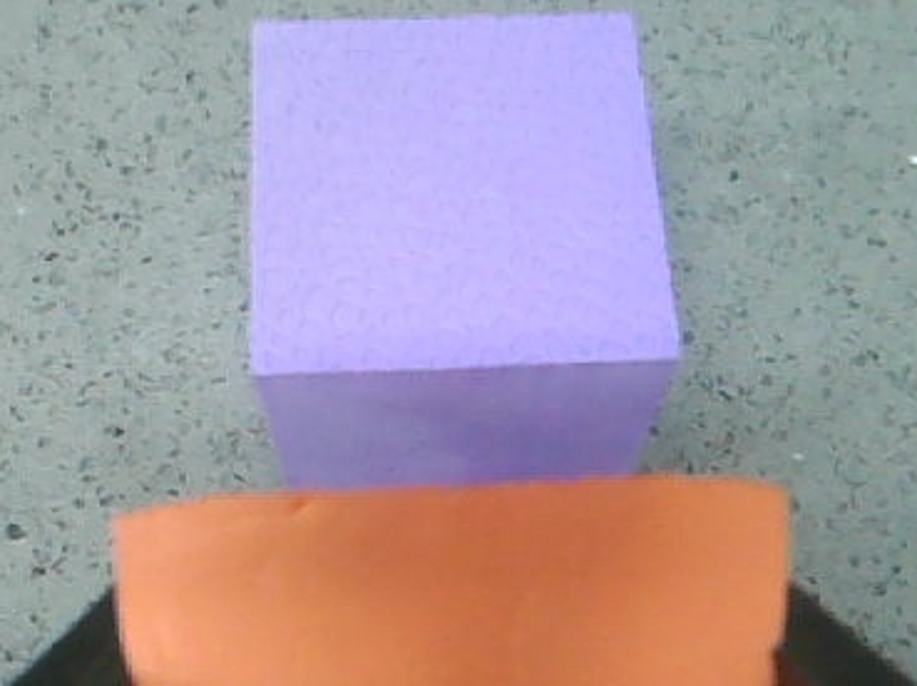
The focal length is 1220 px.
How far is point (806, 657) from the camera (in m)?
0.096
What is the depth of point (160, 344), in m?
0.235
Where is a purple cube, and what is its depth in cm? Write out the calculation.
Location: (463, 304)
Edge pixels: (251, 256), (664, 245)
Size in the image = sqrt((664 - 251)**2 + (256 - 245)**2) = 413 px
Physical size ~ 6.0 cm
Distance from the camera = focal length * physical size / size in the image = 1220 * 6.0 / 413 = 17.7 cm
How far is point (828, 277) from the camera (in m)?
0.243
